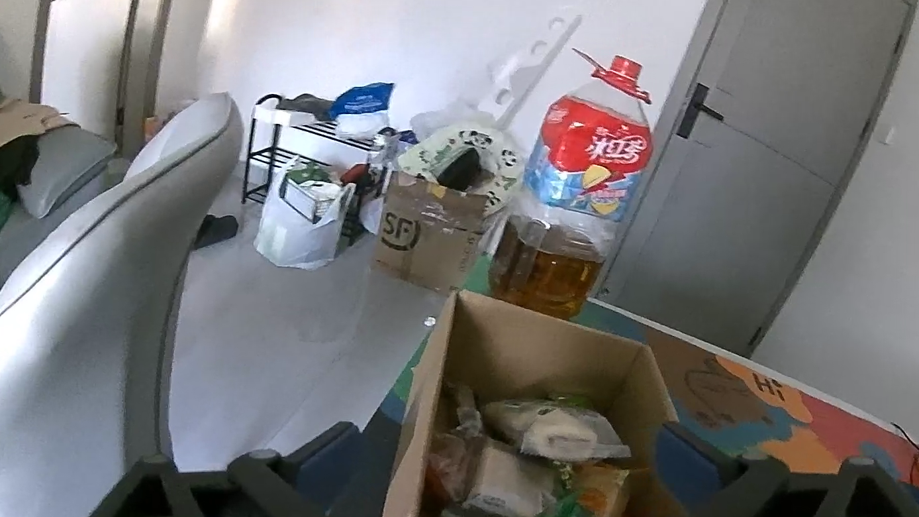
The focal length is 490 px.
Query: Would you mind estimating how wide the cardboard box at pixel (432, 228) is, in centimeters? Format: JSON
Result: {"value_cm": 39.0}
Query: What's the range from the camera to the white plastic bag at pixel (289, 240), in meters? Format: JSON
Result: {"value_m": 1.689}
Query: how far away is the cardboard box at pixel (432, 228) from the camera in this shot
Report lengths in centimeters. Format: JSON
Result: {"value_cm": 181.8}
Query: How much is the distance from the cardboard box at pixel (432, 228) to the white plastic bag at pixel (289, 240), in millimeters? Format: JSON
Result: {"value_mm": 548}
